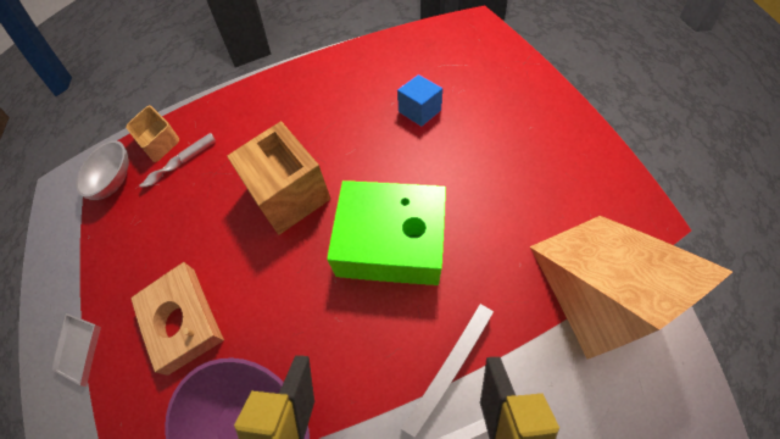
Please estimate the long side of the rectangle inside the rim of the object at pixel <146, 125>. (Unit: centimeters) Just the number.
6.7

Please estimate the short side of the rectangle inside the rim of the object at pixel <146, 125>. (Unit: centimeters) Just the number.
3.9

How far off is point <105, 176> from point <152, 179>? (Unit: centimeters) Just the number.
9.5

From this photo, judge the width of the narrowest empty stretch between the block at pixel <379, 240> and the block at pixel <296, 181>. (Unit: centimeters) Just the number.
1.9

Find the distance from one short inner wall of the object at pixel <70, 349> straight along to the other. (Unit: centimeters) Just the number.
6.2

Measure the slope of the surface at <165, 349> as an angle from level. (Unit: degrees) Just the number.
0

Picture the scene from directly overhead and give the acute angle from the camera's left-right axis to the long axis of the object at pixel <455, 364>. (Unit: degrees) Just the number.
56

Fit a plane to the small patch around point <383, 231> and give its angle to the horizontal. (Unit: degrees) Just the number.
0

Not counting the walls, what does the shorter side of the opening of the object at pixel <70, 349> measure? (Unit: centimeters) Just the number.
5.1

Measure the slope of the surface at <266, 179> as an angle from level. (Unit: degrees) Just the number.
0

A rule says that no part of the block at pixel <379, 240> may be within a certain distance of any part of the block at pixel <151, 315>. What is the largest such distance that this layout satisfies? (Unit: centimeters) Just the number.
11.4

